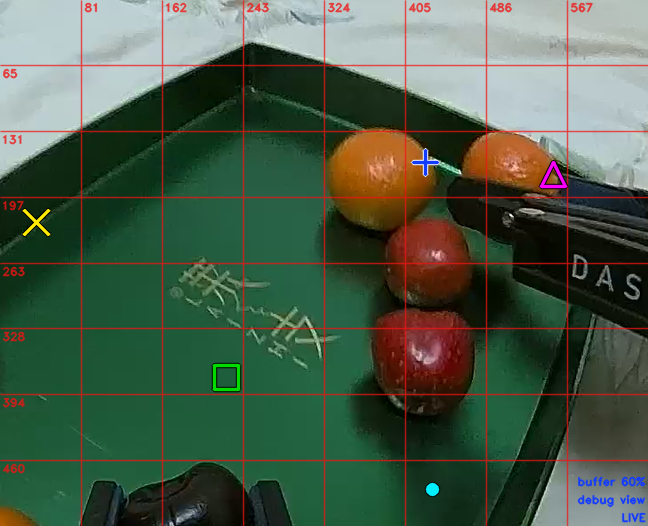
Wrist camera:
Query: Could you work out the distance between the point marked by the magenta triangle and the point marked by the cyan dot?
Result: 5.0in
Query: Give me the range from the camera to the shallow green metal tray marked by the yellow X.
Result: 8.3in
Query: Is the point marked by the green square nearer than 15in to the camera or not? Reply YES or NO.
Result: YES
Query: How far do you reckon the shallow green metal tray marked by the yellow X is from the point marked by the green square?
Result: 4.5in
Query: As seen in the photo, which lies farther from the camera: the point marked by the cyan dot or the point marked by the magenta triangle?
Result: The point marked by the magenta triangle
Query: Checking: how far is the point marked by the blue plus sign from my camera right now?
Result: 8.7in
